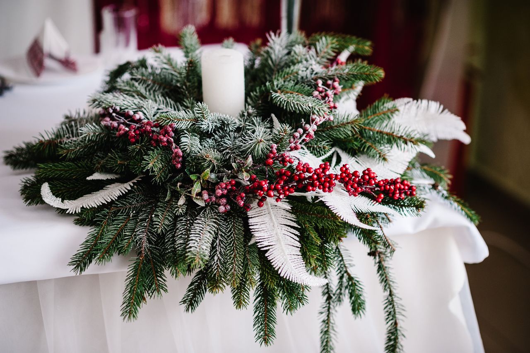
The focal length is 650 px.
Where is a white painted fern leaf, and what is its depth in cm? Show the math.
Pixel: (87, 199)
Endpoints: (45, 202), (141, 176)
Size in pixels = √((141 − 45)² + (202 − 176)²) = 99 px
Physical size ≈ 14.1 cm
Depth = focal length × physical size ÷ size in pixels = 650 × 14.1 ÷ 99 = 92.6 cm
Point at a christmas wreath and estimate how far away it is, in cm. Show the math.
Pixel: (246, 176)
Endpoints: (7, 163), (446, 176)
Size in pixels = √((446 − 7)² + (176 − 163)²) = 439 px
Physical size ≈ 65.1 cm
Depth = focal length × physical size ÷ size in pixels = 650 × 65.1 ÷ 439 = 96.4 cm
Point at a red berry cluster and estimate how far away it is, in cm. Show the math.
Pixel: (292, 182)
Endpoints: (246, 191), (338, 176)
Size in pixels = √((338 − 246)² + (191 − 176)²) = 93 px
Physical size ≈ 12.9 cm
Depth = focal length × physical size ÷ size in pixels = 650 × 12.9 ÷ 93 = 90.2 cm
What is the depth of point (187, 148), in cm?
92.5
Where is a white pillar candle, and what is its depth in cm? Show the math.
Pixel: (223, 81)
Endpoints: (220, 49), (227, 114)
Size in pixels = √((227 − 220)² + (114 − 49)²) = 65 px
Physical size ≈ 10.7 cm
Depth = focal length × physical size ÷ size in pixels = 650 × 10.7 ÷ 65 = 107.0 cm
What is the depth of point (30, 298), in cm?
97.4
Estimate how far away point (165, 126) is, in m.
0.934
